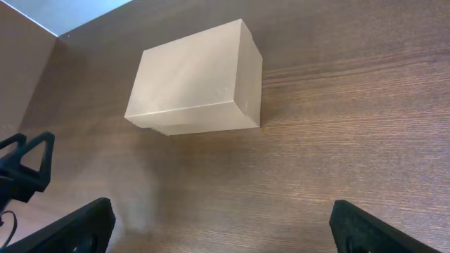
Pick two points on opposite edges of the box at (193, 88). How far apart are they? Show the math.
Real size ≈ 15.9 cm
Endpoints: (189, 36), (197, 132)
Size in the image = sqrt((197 - 189)^2 + (132 - 36)^2) = 96 px
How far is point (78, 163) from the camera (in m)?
0.564
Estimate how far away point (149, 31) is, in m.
0.625
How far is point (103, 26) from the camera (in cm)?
78.1
